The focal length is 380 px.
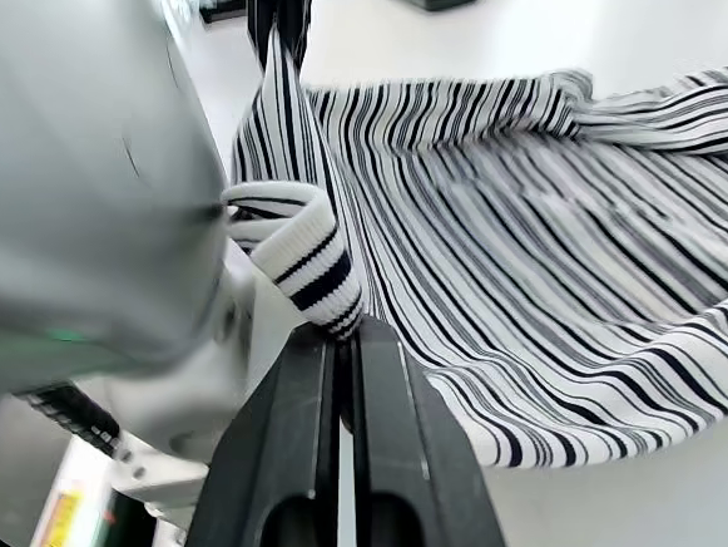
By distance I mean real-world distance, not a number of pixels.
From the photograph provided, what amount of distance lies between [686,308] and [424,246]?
0.409 feet

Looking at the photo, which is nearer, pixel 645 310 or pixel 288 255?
pixel 288 255

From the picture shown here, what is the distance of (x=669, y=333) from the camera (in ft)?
0.526

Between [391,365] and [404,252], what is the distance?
0.160 meters

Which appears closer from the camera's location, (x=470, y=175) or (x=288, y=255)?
(x=288, y=255)

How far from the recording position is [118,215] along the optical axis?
10.7 cm

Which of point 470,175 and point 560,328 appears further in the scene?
point 470,175

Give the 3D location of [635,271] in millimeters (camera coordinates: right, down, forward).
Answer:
(135, -1, 195)

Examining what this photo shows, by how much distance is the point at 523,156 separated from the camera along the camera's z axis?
275 millimetres

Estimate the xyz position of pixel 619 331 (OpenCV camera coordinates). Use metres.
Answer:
(0.113, 0.026, 0.171)

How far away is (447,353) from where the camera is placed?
0.558 ft

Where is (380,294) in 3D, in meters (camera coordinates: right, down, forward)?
(0.009, 0.011, 0.201)

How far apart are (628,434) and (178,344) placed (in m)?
0.180

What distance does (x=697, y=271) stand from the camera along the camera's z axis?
0.615 feet

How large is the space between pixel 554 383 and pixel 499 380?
0.021 metres

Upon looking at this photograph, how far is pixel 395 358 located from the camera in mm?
70

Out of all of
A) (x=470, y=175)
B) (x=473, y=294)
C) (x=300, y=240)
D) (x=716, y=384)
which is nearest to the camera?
(x=300, y=240)

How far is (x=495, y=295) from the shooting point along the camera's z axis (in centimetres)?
19.3

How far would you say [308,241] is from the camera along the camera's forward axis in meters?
0.068

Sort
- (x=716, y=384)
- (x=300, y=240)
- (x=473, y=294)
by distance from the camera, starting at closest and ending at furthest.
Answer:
(x=300, y=240)
(x=716, y=384)
(x=473, y=294)

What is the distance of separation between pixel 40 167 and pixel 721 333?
8.88 inches

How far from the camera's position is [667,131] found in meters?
0.275
